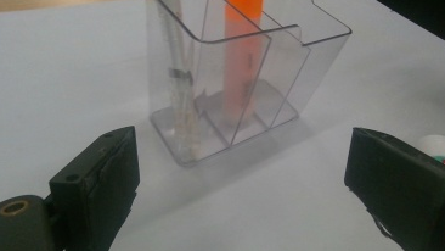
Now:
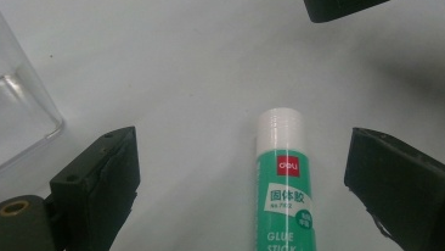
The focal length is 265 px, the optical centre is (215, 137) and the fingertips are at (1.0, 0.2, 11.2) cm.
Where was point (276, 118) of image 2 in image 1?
[437, 141]
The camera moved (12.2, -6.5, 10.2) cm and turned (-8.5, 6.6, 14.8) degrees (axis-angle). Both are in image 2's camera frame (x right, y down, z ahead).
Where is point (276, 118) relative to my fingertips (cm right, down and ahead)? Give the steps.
Match in image 1: (437, 141)
Lens distortion: small
Corrected for the turn = (437, 141) rotated by (8.5, -6.6, -14.8) degrees = (383, 53)
Shift in x = 383 - 276 = 107 px
Pixels from centre = 383 - 215 = 168 px
Depth = (focal length * move right - pixels from centre * move ahead) / shift = (265 * 12.2 - 168 * 10.2) / 107 = (3233 - 1713.6) / 107 = 1519.4 / 107 = 14.2 cm
Right of the camera = (x - centre x) * depth / focal length = (276 - 215) * 14.2 / 265 = 3.3 cm
Down from the camera = (y - centre y) * depth / focal length = (118 - 137) * 14.2 / 265 = -1.0 cm
From the fingertips = (right, down, depth) - fingertips = (3.3, -1.0, 14.2) - (1.0, 0.2, 11.2) = (2.3, -1.2, 3.0) cm
Between the fingers? no
